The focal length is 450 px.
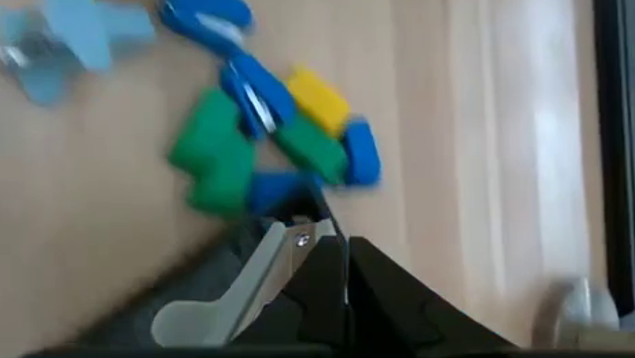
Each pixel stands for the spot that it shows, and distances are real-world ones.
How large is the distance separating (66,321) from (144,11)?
13.1 centimetres

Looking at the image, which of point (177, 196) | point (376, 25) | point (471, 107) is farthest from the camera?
point (471, 107)

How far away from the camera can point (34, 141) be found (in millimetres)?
169

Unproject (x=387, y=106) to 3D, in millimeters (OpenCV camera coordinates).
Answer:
(42, -44, 271)

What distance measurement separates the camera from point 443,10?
299mm

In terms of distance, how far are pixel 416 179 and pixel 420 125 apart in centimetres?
3.4

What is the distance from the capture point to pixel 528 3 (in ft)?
1.158

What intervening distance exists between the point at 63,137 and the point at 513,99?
30.4 centimetres

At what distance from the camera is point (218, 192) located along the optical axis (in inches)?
7.47

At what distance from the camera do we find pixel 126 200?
18.7cm

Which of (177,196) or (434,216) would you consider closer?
(177,196)

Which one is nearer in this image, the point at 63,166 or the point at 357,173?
the point at 63,166

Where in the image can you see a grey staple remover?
[228,296]

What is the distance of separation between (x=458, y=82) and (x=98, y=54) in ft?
0.762

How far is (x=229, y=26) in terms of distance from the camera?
20.2 centimetres

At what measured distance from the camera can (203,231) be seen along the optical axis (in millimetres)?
206

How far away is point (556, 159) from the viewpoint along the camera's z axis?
0.375 meters

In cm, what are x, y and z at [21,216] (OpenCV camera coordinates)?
(-11.4, 1.4, 16.6)
